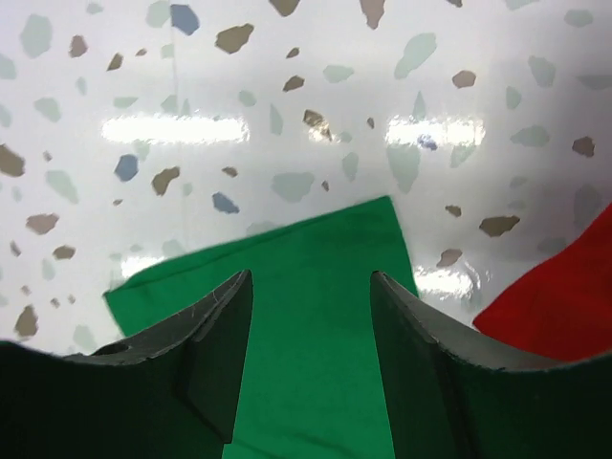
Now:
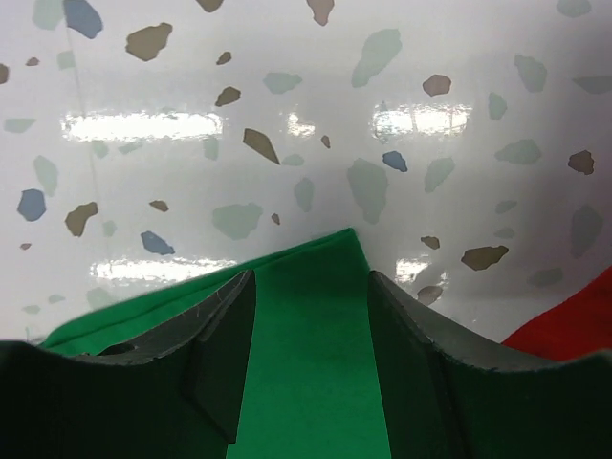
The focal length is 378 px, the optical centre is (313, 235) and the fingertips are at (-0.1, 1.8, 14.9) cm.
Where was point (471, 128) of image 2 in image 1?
[491, 116]
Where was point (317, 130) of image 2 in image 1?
[364, 113]
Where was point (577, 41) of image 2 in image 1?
[581, 46]
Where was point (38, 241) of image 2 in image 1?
[128, 198]
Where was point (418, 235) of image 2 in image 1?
[443, 204]
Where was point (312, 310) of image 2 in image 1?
[350, 265]
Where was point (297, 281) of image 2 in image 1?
[340, 240]
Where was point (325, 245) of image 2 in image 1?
[365, 210]
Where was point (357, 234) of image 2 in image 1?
[392, 201]
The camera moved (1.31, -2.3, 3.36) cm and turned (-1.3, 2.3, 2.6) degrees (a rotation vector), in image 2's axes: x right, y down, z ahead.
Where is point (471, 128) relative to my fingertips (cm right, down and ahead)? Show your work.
Match in image 1: (491, 116)
Lens distortion: small
Without the rotation = (491, 116) rotated by (1.3, -2.3, -2.6) degrees = (468, 101)
Disparity in y = 101 - 128 = -27 px
Pixels from centre = 101 - 235 = -134 px
Depth = (focal length × move down - pixels from centre × move ahead) / disparity = (378 × (-2.3) - (-134) × 3.36) / (-27) = (-869.4 - (-450.24)) / (-27) = -419.16 / (-27) = 15.5 cm
Right of the camera = (x - centre x) × depth / focal length = (471 - 313) × 15.5 / 378 = 6.5 cm
Down from the camera = (y - centre y) × depth / focal length = (128 - 235) × 15.5 / 378 = -4.4 cm
From the fingertips = (right, down, depth) - fingertips = (6.5, -4.4, 15.5) - (-0.1, 1.8, 14.9) = (6.6, -6.2, 0.6) cm
Between the fingers? no
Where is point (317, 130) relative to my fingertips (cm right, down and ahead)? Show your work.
Match in image 1: (364, 113)
Lens distortion: small
Without the rotation = (364, 113) rotated by (1.3, -2.3, -2.6) degrees = (343, 102)
Disparity in y = 102 - 130 = -28 px
Pixels from centre = 102 - 235 = -133 px
Depth = (focal length × move down - pixels from centre × move ahead) / disparity = (378 × (-2.3) - (-133) × 3.36) / (-28) = (-869.4 - (-446.88)) / (-28) = -422.52 / (-28) = 15.1 cm
Right of the camera = (x - centre x) × depth / focal length = (317 - 313) × 15.1 / 378 = 0.2 cm
Down from the camera = (y - centre y) × depth / focal length = (130 - 235) × 15.1 / 378 = -4.2 cm
From the fingertips = (right, down, depth) - fingertips = (0.2, -4.2, 15.1) - (-0.1, 1.8, 14.9) = (0.3, -6.0, 0.2) cm
Between the fingers? no
